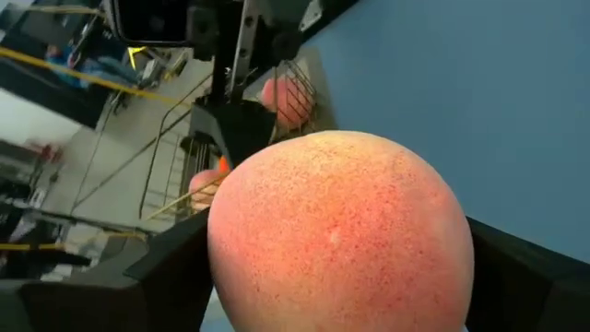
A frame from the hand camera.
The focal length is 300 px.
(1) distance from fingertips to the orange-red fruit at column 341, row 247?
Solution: 0.045m
